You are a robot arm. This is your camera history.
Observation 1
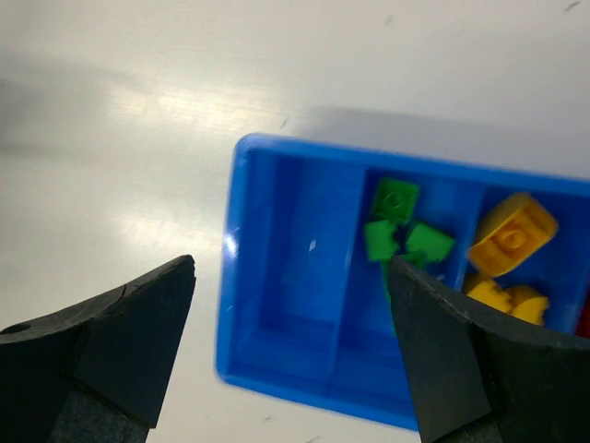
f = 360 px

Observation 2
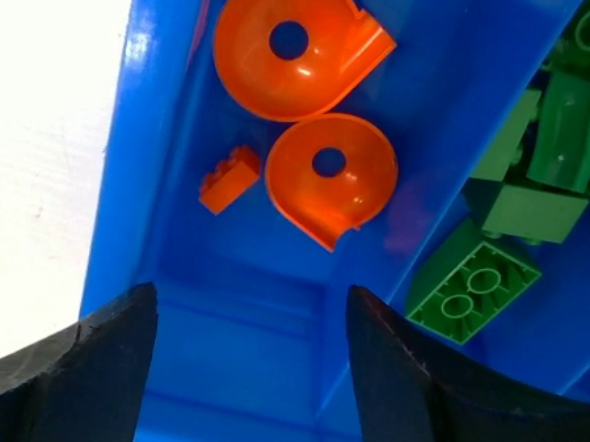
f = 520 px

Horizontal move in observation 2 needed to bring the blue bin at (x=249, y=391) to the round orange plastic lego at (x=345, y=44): right.
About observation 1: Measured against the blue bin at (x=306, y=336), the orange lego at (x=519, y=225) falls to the right in the image.
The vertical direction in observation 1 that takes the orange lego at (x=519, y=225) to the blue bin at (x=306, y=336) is down.
